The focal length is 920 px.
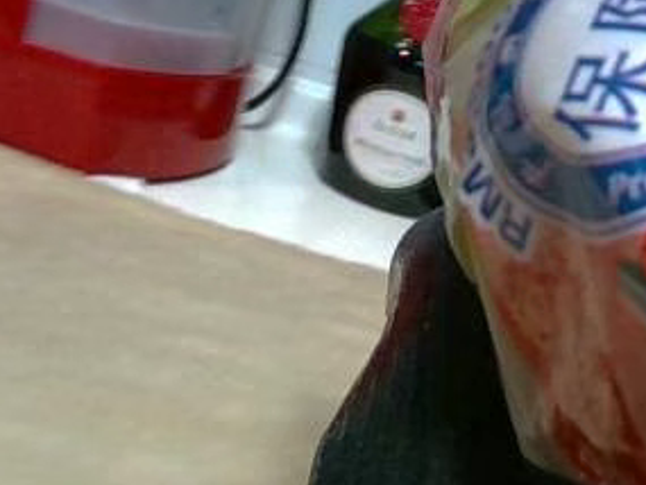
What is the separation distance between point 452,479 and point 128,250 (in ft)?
0.939

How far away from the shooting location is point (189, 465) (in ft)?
0.731

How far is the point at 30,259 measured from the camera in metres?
0.310

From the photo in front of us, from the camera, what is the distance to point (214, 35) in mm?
424

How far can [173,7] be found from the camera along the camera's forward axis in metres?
0.399

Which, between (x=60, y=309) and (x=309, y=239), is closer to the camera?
(x=60, y=309)

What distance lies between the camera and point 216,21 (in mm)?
422

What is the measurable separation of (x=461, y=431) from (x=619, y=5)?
32mm

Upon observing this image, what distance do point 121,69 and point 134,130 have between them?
0.093ft

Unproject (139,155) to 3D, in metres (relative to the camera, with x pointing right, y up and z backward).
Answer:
(-0.078, 0.039, -0.416)

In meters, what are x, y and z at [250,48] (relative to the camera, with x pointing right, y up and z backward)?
(-0.035, 0.097, -0.461)

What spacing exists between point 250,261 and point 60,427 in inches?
5.73

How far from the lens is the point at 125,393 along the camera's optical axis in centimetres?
24.7

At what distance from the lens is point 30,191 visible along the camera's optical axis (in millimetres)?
365

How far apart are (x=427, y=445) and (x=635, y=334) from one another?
0.016 m

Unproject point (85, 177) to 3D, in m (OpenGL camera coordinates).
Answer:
(-0.096, 0.028, -0.397)

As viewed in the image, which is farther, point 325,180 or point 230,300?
point 325,180

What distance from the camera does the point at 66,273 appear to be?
30.8cm

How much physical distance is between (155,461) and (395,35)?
306mm

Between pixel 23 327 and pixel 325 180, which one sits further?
pixel 325 180

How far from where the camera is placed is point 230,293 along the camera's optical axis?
1.079 ft
